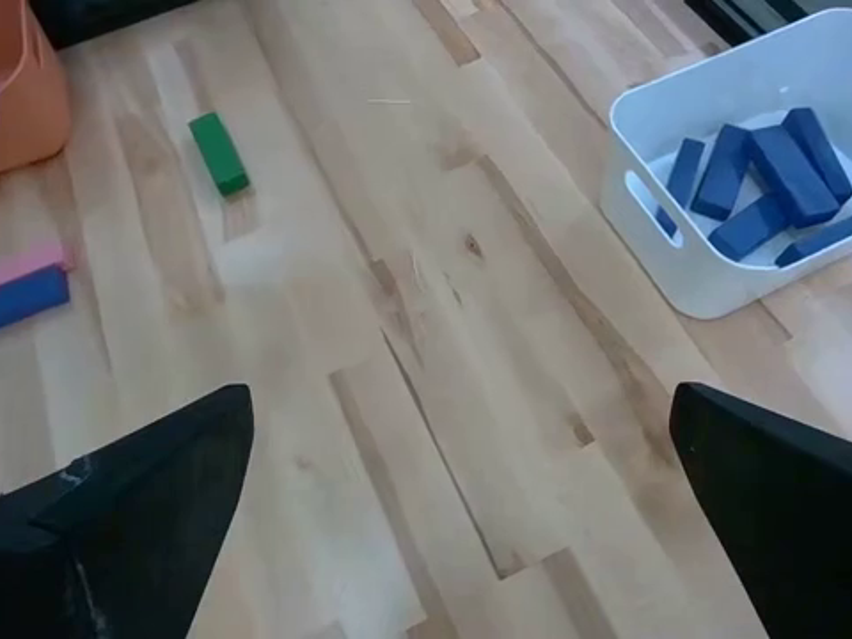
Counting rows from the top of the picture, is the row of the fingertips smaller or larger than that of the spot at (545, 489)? Smaller.
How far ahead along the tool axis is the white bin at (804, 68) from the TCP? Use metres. 0.332 m.
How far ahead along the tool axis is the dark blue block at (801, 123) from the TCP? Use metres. 0.322 m.
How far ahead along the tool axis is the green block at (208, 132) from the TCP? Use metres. 0.378 m.
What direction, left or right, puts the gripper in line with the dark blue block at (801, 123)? Right.
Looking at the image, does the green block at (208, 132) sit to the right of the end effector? No.
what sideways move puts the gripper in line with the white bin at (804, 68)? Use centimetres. 25.3 cm right.
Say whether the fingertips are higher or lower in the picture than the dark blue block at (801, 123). Lower.
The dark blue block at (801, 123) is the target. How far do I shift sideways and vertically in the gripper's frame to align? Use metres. 0.252 m right, 0.041 m up.
